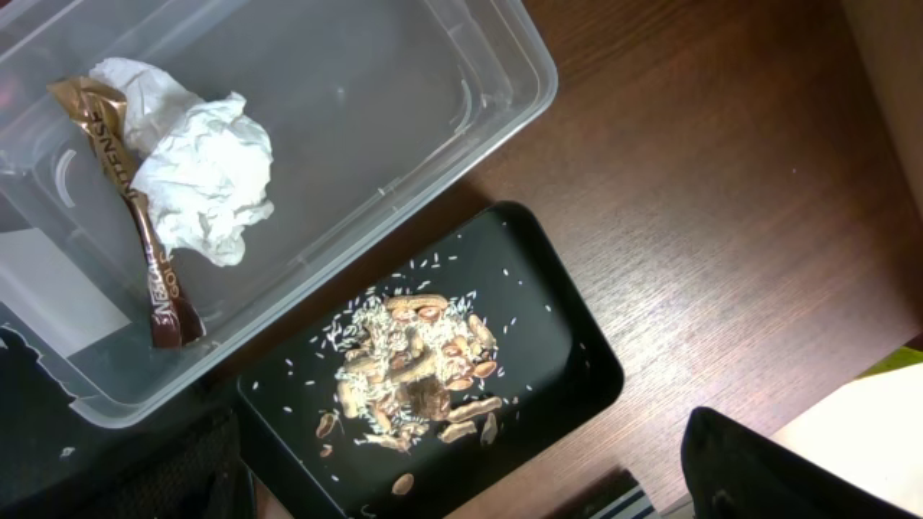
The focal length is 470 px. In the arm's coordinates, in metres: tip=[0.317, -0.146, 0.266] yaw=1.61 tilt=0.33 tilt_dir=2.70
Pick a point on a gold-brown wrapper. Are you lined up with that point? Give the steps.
Gold-brown wrapper: at (91, 101)
Going straight down, the gripper lands at: (403, 253)
Error right in the image ≈ -0.182 m
Error up in the image ≈ 0.099 m
Image right, in the arm's axes = (cos(yaw), sin(yaw)) = (cos(1.61), sin(1.61)) = (-0.039, 0.999)
Image up, in the arm's axes = (-sin(yaw), cos(yaw)) = (-0.999, -0.039)
Move = error right * image right + error up * image up = -0.182 * (-0.039, 0.999) + 0.099 * (-0.999, -0.039) = (-0.092, -0.186) m
Goal = tip + move = (0.317, -0.146) + (-0.092, -0.186) = (0.225, -0.332) m
Length of the move = sqrt((-0.092)^2 + (-0.186)^2) = 0.208 m
Lined up (within 0.02 m)? 0.208 >= 0.02, so no
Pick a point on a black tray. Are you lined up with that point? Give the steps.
Black tray: at (555, 358)
Going straight down, the gripper lands at: (403, 253)
Error right in the image ≈ 0.129 m
Error up in the image ≈ -0.091 m
Image right, in the arm's axes = (cos(yaw), sin(yaw)) = (cos(1.61), sin(1.61)) = (-0.039, 0.999)
Image up, in the arm's axes = (-sin(yaw), cos(yaw)) = (-0.999, -0.039)
Move = error right * image right + error up * image up = 0.129 * (-0.039, 0.999) + (-0.091) * (-0.999, -0.039) = (0.086, 0.132) m
Goal = tip + move = (0.317, -0.146) + (0.086, 0.132) = (0.403, -0.014) m
Length of the move = sqrt(0.086^2 + 0.132^2) = 0.158 m
Lined up (within 0.02 m)? 0.158 >= 0.02, so no
